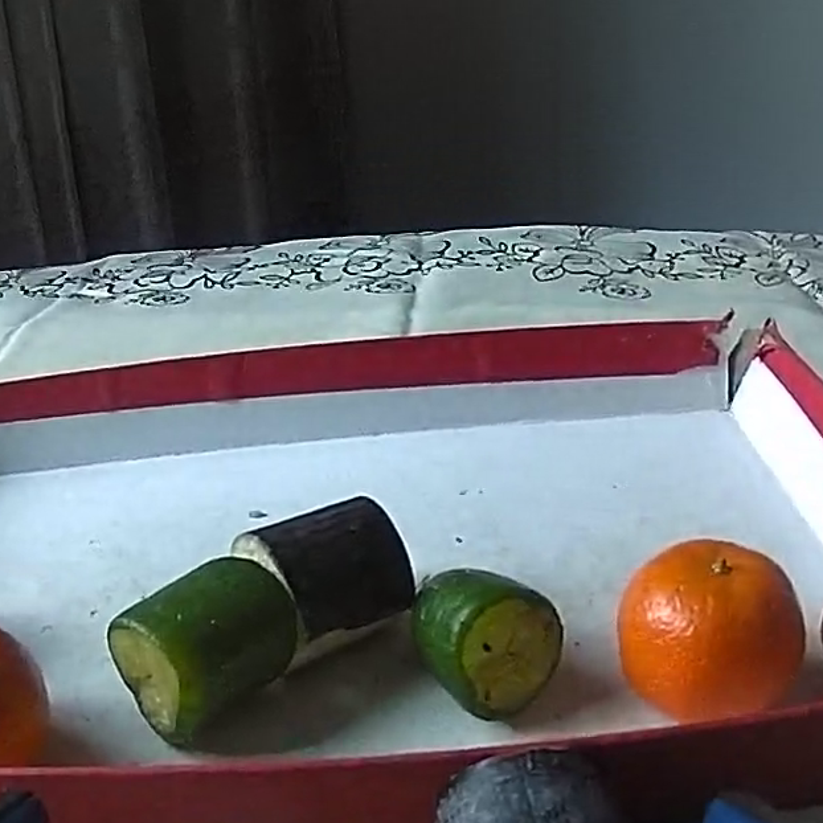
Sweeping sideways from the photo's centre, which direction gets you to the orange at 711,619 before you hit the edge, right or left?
right
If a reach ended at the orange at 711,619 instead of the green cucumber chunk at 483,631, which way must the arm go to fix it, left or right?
left
